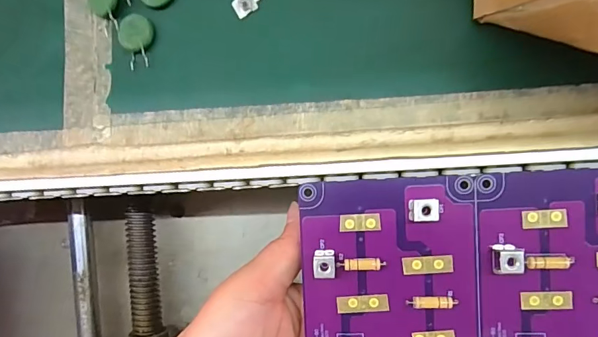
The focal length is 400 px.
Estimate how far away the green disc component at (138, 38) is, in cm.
19.0
